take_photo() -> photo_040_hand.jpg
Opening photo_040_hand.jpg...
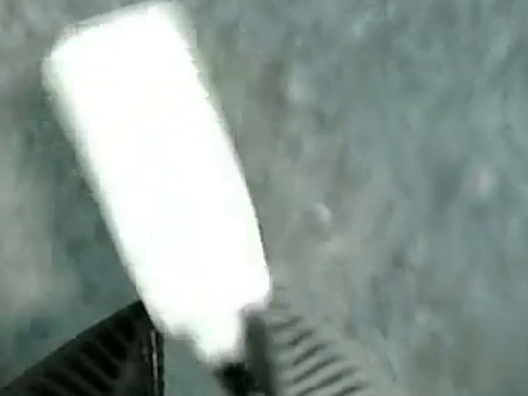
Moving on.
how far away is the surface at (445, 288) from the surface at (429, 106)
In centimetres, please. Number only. 3.4
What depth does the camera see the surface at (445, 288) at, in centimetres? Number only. 13.1
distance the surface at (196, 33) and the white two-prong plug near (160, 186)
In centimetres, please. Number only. 3.6
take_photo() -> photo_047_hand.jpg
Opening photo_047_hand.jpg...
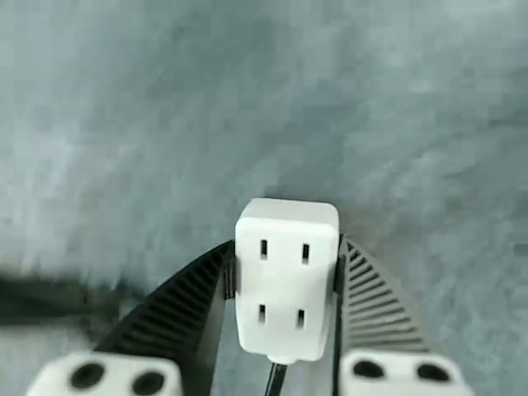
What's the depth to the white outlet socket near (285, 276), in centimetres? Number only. 11.4
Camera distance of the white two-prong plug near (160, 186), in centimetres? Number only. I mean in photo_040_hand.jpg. 10.4
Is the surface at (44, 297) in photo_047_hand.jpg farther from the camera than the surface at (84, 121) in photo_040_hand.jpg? yes
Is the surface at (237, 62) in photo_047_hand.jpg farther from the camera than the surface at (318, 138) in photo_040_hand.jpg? no
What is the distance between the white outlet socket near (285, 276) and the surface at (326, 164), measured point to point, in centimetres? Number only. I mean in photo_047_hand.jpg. 3.7
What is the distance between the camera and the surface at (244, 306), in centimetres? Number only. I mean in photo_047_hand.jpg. 12.1
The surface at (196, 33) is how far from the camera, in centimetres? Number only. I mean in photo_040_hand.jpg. 12.5
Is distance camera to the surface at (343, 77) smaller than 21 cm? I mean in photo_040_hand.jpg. yes
